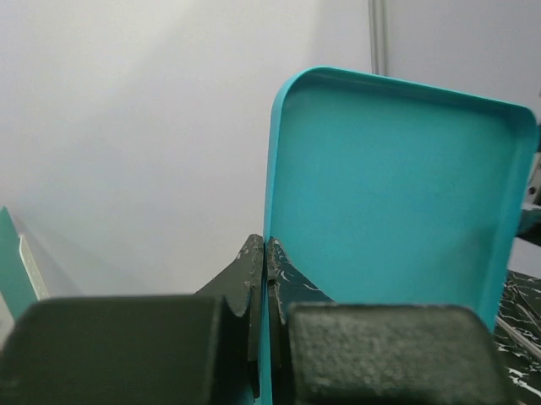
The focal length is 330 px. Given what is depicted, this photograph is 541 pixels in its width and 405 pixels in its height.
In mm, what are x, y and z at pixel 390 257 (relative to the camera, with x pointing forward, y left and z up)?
(187, -68, -30)

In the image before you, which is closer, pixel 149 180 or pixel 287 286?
pixel 287 286

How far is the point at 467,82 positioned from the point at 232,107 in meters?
0.483

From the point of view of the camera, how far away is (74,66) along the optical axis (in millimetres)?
475

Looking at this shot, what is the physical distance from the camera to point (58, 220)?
0.496m

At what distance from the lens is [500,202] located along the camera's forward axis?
21.0 centimetres

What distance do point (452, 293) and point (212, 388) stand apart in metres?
0.223

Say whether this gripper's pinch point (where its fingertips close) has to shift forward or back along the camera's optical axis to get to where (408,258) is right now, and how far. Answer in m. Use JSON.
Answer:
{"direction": "forward", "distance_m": 0.044}

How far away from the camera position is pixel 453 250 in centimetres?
20.6

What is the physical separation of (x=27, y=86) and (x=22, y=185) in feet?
0.449

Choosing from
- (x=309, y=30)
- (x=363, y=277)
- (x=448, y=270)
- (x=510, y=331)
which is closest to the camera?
(x=363, y=277)

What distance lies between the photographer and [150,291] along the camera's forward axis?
0.602 meters

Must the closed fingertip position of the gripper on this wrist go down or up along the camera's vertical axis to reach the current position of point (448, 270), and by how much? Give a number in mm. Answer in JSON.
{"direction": "down", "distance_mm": 22}

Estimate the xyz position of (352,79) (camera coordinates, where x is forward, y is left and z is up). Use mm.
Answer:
(154, -38, 59)

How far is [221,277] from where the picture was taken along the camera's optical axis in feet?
0.322

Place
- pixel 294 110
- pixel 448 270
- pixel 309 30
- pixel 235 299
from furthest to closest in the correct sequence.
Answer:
pixel 309 30, pixel 448 270, pixel 294 110, pixel 235 299

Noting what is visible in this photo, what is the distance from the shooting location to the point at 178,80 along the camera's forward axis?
561mm

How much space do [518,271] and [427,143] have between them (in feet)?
2.176

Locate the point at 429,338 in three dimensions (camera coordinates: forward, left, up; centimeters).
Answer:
(3.2, -1.5, -1.3)

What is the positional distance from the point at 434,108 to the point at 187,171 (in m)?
0.483

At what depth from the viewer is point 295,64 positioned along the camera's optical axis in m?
0.690

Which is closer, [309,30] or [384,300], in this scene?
[384,300]

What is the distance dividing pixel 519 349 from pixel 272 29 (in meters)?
0.690

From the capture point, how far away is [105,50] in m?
0.495

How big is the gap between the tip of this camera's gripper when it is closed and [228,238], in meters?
0.537

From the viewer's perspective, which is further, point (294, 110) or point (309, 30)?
point (309, 30)

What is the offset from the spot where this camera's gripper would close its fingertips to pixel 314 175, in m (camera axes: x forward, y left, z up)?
(0.009, -0.022, 0.034)
